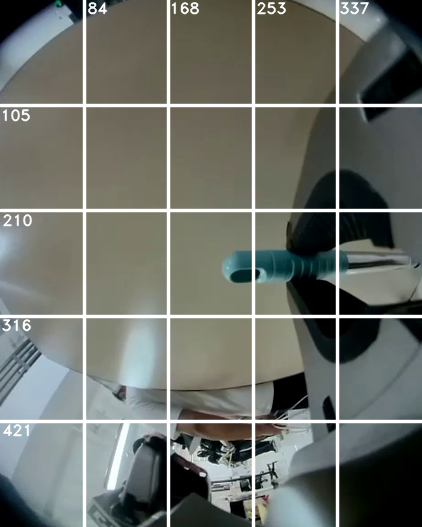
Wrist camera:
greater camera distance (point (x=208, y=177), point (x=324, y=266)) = Point (x=208, y=177)
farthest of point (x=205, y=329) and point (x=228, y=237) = Point (x=205, y=329)
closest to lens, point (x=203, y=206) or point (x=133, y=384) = Point (x=203, y=206)
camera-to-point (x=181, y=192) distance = 12.9cm
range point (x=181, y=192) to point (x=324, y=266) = 14.5cm
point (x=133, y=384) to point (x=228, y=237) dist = 47.9cm
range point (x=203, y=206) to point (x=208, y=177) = 3.1cm
